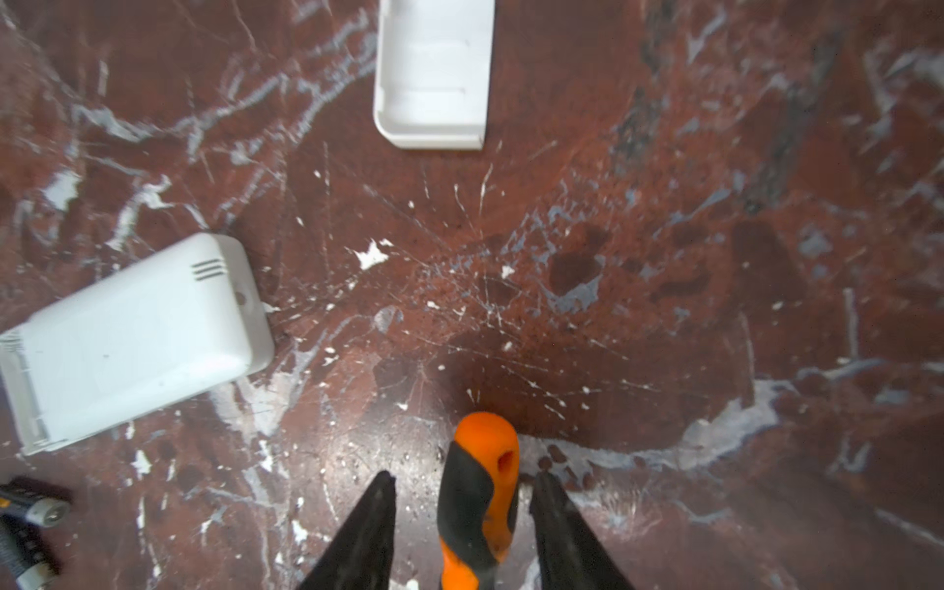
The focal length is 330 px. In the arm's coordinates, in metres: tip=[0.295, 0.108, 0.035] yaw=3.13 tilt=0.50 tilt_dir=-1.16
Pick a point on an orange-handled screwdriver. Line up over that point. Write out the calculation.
Orange-handled screwdriver: at (477, 511)
Where the gripper would land: (460, 474)
Offset right in the image ≈ 0.005 m
Offset up in the image ≈ -0.009 m
Image right, in the arm's axes = (cos(yaw), sin(yaw)) = (cos(3.13), sin(3.13)) = (-1.000, 0.012)
Image up, in the arm's axes = (-sin(yaw), cos(yaw)) = (-0.012, -1.000)
Move = offset right × image right + offset up × image up = 0.005 × (-1.000, 0.012) + (-0.009) × (-0.012, -1.000) = (-0.005, 0.009) m
Target = tip + move = (0.295, 0.108) + (-0.005, 0.009) = (0.290, 0.117) m
Length of the move = √((-0.005)² + 0.009²) = 0.010 m
Lined up before the move (within 0.02 m)? 0.010 < 0.02, so yes
